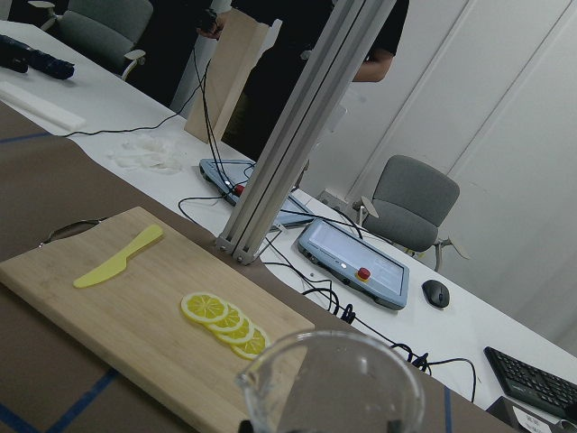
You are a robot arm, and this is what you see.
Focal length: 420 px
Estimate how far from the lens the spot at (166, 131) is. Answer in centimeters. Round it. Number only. 126
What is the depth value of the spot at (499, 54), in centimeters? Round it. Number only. 213
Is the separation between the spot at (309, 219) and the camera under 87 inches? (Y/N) Y.
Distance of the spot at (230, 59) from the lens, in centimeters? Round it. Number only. 122
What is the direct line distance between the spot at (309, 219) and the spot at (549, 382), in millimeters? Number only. 716
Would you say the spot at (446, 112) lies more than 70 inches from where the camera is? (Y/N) Y.
